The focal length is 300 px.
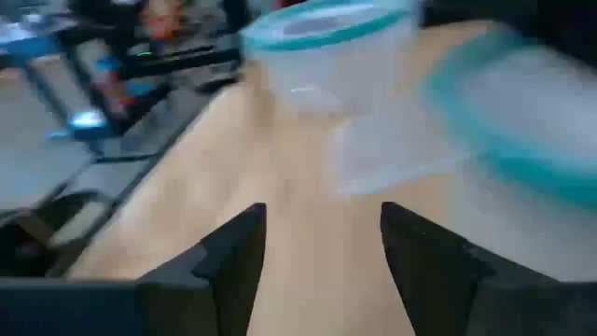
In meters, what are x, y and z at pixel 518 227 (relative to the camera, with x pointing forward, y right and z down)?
(0.146, 0.107, 0.028)

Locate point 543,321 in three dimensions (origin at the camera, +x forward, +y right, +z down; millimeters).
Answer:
(44, 36, 23)

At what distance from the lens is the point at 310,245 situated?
161mm

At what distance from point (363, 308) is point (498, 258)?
0.242ft

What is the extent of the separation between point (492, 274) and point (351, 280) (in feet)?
0.28

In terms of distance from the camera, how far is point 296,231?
17.2 centimetres

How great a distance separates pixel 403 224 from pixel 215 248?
0.05 meters

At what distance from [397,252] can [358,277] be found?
53mm

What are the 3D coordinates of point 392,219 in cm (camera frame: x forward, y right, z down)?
(9.6, 3.0, 1.6)

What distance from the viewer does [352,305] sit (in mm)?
129

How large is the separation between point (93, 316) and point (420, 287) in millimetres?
73

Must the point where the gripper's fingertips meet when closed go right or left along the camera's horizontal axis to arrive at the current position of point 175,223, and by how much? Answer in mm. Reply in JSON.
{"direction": "left", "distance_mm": 96}

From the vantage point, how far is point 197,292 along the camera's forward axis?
0.167ft

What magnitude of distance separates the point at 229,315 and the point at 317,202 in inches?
4.98

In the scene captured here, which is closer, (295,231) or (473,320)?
(473,320)

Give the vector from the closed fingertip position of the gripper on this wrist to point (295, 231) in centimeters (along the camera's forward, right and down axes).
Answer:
(6.3, -1.2, 1.7)

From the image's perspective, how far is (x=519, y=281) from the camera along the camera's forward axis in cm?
5.6

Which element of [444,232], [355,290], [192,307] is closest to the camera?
[192,307]

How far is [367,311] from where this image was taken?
4.93 inches

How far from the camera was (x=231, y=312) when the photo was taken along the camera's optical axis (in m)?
0.07

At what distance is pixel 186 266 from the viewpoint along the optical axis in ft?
0.21

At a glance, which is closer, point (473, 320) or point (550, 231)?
point (473, 320)

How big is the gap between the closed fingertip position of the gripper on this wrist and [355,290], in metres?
0.05

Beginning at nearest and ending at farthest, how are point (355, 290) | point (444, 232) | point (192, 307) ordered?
point (192, 307) < point (444, 232) < point (355, 290)

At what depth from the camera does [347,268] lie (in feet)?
0.47

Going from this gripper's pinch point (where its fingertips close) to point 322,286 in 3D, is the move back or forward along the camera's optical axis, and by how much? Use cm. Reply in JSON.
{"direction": "forward", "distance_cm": 3.1}

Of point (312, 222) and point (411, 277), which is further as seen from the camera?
point (312, 222)
